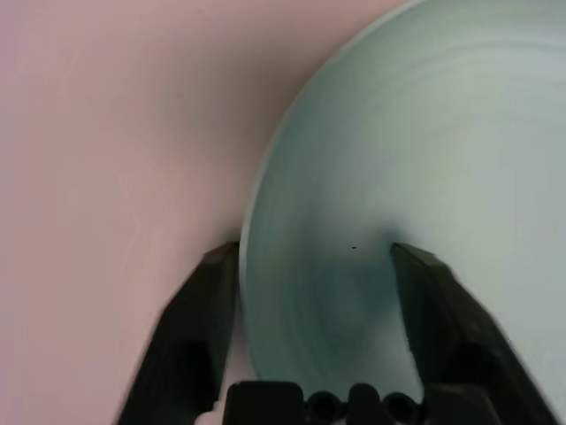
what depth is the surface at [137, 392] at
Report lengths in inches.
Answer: 2.4in
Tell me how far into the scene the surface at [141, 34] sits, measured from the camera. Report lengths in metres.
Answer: 0.125m
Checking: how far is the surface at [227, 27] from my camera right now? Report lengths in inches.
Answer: 4.9in
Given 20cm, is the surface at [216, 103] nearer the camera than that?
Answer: Yep
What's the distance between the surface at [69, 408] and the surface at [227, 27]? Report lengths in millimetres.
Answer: 153mm
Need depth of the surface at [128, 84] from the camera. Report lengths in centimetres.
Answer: 12.5cm
